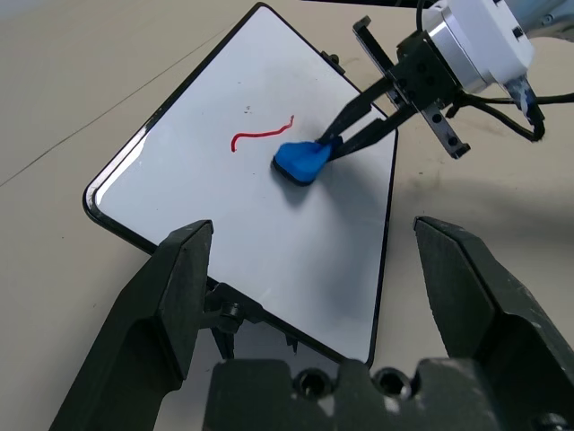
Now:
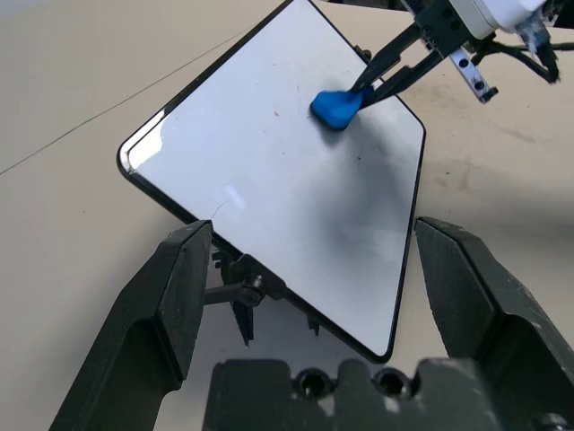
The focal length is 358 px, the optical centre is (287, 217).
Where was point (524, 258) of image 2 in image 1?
[496, 253]
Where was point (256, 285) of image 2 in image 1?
[232, 313]
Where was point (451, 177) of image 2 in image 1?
[424, 176]
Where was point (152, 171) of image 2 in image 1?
[122, 210]
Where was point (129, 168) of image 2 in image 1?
[96, 211]
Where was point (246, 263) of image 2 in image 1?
[222, 292]
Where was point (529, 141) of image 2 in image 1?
[498, 135]
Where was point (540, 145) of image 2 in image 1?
[508, 139]
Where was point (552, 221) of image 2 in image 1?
[522, 214]
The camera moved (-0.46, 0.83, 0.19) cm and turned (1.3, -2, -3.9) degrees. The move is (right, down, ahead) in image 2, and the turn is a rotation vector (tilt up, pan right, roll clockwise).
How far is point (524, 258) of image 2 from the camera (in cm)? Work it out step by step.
Match in image 1: (496, 253)
Lens distortion: small
Corrected for the turn = (496, 253) rotated by (-1.3, 2, 3.9) degrees = (510, 277)
Parallax in y = 277 − 258 = 19 px
Pixels from centre = 277 − 217 = 60 px
Depth = (focal length × move down − pixels from centre × move ahead) / parallax = (358 × 0.83 − 60 × 0.19) / 19 = (297.14 − 11.4) / 19 = 285.74 / 19 = 15.0 cm
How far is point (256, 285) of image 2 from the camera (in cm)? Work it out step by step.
Match in image 1: (232, 313)
Lens distortion: small
Corrected for the turn = (232, 313) rotated by (-1.3, 2, 3.9) degrees = (238, 318)
Parallax in y = 318 − 285 = 33 px
Pixels from centre = 318 − 217 = 101 px
Depth = (focal length × move down − pixels from centre × move ahead) / parallax = (358 × 0.83 − 101 × 0.19) / 33 = (297.14 − 19.19) / 33 = 277.95 / 33 = 8.4 cm
